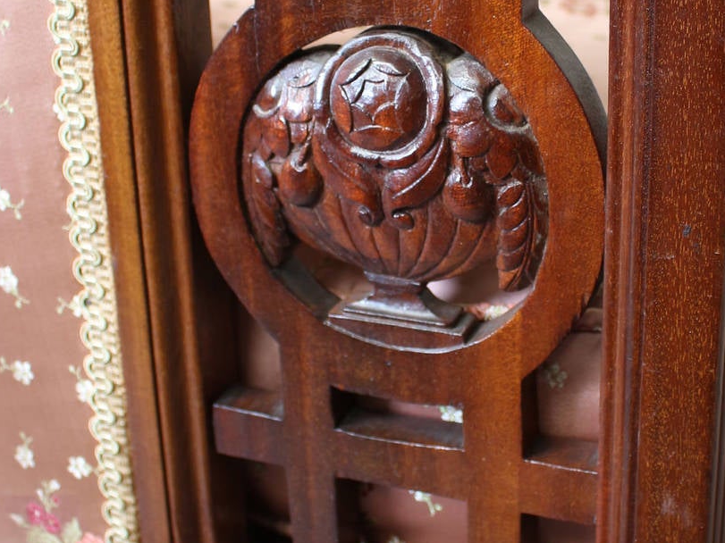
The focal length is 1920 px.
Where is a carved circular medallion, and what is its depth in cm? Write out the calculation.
Location: (396, 169)
Edge pixels: (252, 110), (543, 230)
Span in the image = sqrt((543 - 252)**2 + (230 - 110)**2) = 315 px
Actual span ~ 12.6 cm
Depth = focal length * actual span / span in the image = 1920 * 12.6 / 315 = 76.8 cm
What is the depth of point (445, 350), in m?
0.789
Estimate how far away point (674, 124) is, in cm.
72.9
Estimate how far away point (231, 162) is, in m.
0.800
